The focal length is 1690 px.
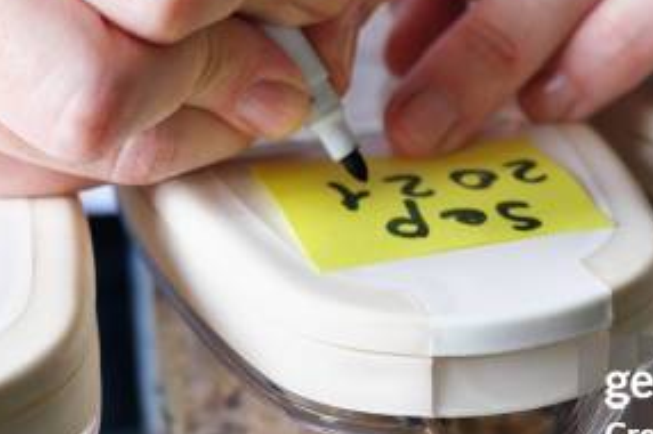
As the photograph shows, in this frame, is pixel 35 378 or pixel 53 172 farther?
pixel 53 172

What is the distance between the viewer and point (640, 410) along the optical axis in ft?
1.79

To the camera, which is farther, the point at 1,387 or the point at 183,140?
the point at 183,140

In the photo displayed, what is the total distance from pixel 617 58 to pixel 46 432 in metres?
0.26

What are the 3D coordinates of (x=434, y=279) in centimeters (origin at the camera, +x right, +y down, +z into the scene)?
(3, 2, 50)

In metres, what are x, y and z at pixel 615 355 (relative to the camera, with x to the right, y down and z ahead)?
(0.09, 0.04, 0.51)

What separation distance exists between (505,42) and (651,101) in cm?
7

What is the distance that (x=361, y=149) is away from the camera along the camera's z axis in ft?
1.97

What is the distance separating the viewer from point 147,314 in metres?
0.71

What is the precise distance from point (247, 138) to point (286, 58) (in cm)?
4

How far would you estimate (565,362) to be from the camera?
50cm

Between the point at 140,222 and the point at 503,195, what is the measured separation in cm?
13

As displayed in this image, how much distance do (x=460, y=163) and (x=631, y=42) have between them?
0.08 m

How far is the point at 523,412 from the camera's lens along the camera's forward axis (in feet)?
1.83

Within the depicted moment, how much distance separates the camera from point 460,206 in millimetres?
550

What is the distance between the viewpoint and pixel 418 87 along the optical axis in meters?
0.59

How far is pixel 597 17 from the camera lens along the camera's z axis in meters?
0.62

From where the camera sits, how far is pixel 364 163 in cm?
56

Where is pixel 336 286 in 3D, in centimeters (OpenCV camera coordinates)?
(0, 2, 50)

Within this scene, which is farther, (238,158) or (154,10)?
(238,158)

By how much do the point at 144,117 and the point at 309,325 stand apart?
0.08 metres
